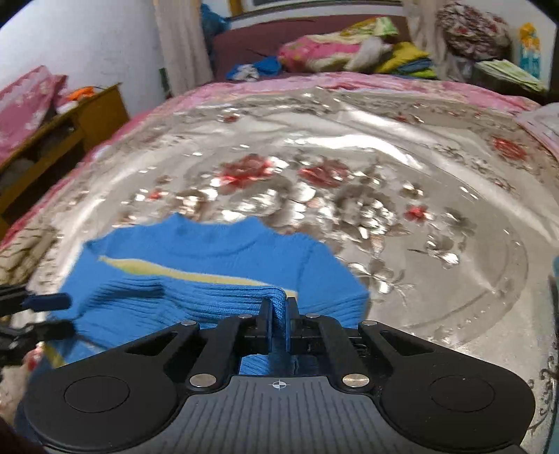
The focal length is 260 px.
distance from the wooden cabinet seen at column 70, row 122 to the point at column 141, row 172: 105.7 cm
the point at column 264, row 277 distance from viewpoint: 24.3 cm
